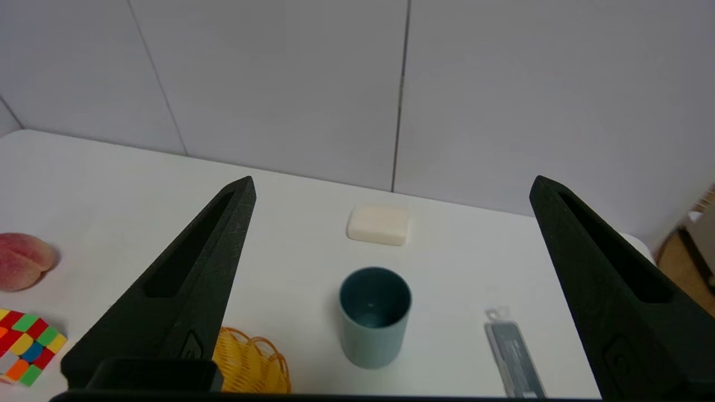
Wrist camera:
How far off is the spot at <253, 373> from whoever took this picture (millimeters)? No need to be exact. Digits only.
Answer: 370
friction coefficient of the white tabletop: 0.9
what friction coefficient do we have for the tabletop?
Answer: The tabletop's friction coefficient is 0.9.
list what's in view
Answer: A peach, a puzzle cube, a yellow basket, a teal cup, a cream block, a flat grey item and two black gripper fingers on or above a white table.
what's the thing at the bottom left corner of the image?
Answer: It's a colorful puzzle cube.
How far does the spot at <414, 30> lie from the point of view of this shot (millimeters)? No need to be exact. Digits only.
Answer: 440
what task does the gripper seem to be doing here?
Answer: Probably tabletop pick-and-place
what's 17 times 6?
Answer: It's 102
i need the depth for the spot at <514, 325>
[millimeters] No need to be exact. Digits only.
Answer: 435
